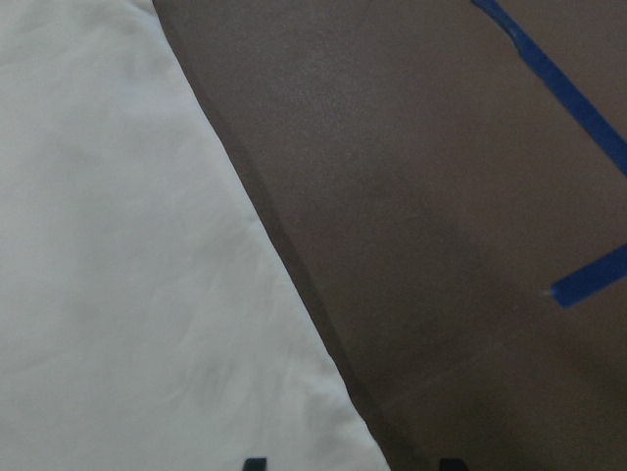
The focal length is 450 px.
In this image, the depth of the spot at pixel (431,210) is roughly 193 mm.
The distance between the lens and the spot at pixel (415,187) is 198 mm.
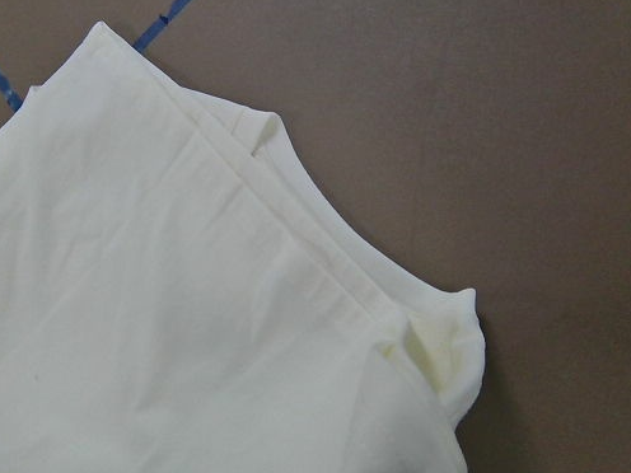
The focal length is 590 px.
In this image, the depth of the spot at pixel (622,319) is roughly 286 mm.
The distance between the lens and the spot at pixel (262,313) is 344 mm.
